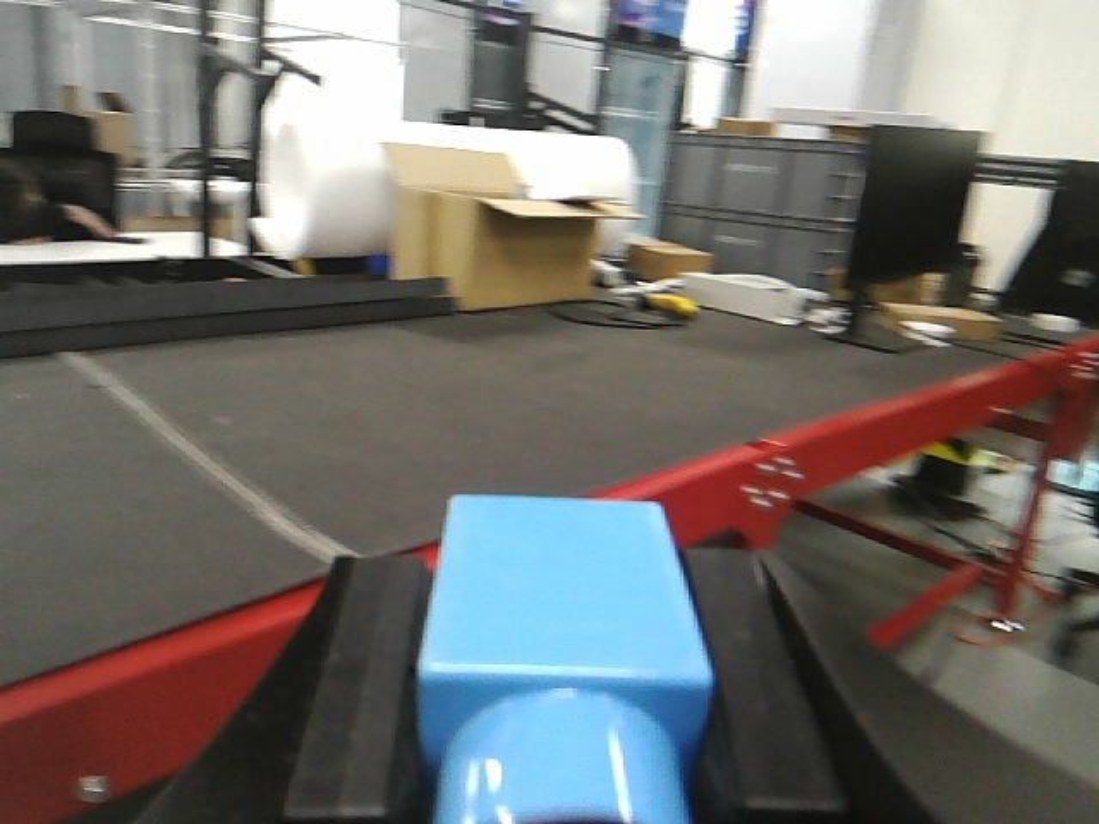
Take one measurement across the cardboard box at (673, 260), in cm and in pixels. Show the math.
Physical span ≈ 23.5 cm
Opposite edges: (627, 260), (711, 260)
Span in pixels = 711 - 627 = 84 px
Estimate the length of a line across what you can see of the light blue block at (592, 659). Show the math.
Physical span ≈ 3.0 cm
Opposite edges: (420, 658), (708, 661)
Span in pixels = sqrt((708 - 420)^2 + (661 - 658)^2) = 288 px
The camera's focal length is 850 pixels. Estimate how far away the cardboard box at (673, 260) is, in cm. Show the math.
Depth = focal length * physical span / span in pixels = 850 * 23.5 / 84 = 237.8 cm
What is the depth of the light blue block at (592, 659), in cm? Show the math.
Depth = focal length * physical span / span in pixels = 850 * 3.0 / 288 = 8.9 cm
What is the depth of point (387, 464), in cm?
98.0
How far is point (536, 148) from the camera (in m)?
2.239
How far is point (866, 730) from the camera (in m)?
0.077
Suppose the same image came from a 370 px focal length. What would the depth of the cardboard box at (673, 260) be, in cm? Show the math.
Depth = focal length * physical span / span in pixels = 370 * 23.5 / 84 = 103.5 cm
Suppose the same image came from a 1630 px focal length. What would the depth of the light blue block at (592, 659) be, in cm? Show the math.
Depth = focal length * physical span / span in pixels = 1630 * 3.0 / 288 = 17.0 cm
